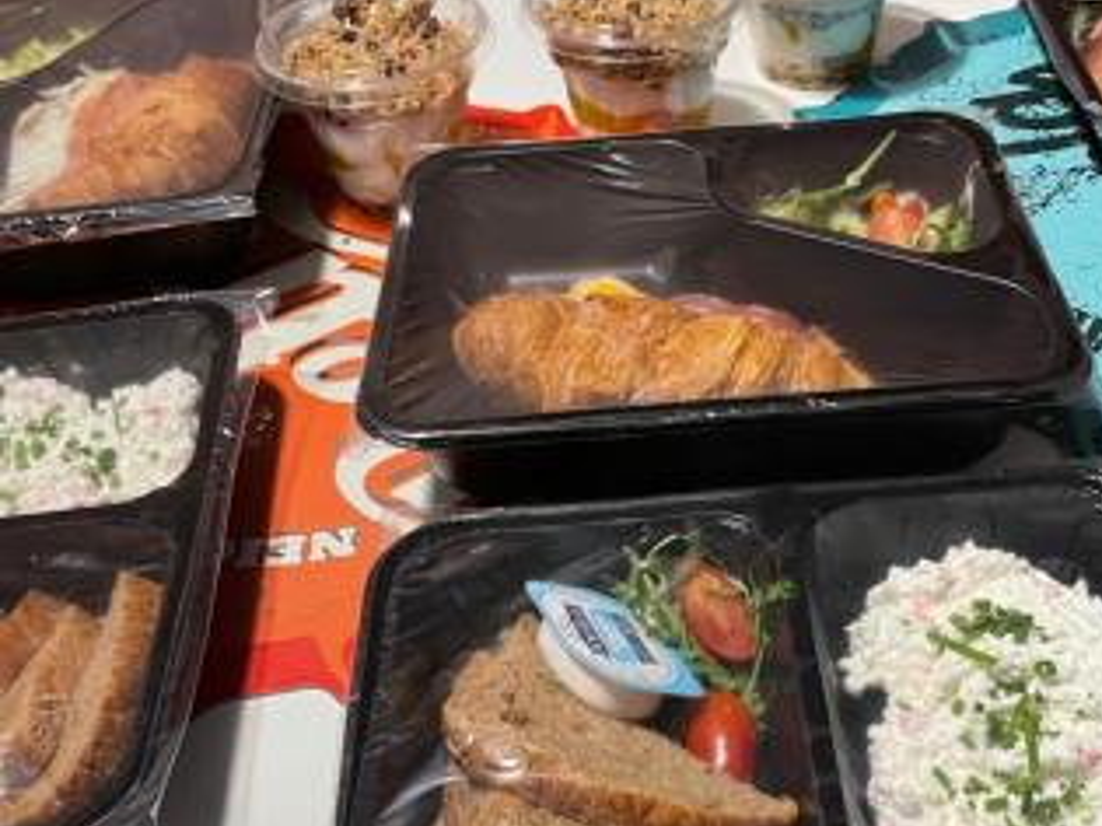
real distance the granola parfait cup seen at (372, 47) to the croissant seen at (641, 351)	20.8 cm
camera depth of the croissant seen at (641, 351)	70.8 cm
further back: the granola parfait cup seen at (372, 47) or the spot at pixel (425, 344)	The granola parfait cup seen at (372, 47)
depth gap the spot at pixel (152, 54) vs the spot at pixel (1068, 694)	31.5 cm
